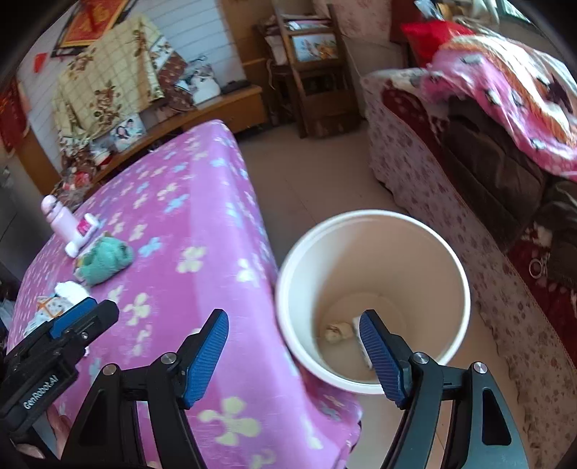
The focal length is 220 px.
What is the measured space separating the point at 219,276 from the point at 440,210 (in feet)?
1.940

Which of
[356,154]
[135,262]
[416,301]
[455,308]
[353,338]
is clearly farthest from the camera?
[356,154]

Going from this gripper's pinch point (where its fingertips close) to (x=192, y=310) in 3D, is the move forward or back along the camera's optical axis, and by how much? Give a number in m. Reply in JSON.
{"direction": "forward", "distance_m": 0.071}

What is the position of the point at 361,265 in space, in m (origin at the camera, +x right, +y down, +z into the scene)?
(0.139, 0.017, 0.422)

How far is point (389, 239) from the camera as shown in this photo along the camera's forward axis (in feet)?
1.136

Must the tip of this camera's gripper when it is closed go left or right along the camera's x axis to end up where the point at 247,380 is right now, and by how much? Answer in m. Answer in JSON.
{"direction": "left", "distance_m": 0.035}

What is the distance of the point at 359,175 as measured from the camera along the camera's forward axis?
948mm

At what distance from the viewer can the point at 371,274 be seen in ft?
1.446

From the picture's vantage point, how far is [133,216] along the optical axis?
0.351 metres

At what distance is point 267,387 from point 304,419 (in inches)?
1.61

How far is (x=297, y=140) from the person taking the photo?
4.199 ft

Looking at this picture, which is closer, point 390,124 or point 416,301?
point 416,301

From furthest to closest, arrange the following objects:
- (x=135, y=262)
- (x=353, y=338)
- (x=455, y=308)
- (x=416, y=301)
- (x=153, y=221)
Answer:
1. (x=353, y=338)
2. (x=416, y=301)
3. (x=153, y=221)
4. (x=135, y=262)
5. (x=455, y=308)

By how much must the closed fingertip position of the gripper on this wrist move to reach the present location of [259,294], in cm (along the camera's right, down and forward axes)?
(-3.1, 0.0, 8.4)

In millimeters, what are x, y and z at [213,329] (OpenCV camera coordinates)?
(-36, 34, 96)

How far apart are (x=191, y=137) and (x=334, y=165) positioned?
0.716 metres

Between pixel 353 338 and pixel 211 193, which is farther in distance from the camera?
pixel 353 338

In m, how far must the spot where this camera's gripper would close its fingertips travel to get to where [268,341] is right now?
0.062

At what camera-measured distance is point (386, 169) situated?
2.432 ft

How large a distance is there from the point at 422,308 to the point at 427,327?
0.044 metres

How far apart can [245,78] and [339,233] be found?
1.563 metres

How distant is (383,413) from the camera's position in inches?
16.60

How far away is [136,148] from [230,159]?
114.5 centimetres

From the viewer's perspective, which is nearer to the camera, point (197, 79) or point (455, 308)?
point (455, 308)

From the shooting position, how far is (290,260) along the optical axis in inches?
12.34

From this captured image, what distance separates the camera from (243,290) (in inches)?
8.07

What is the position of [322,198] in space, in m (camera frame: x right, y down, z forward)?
(0.135, -0.242, 0.909)
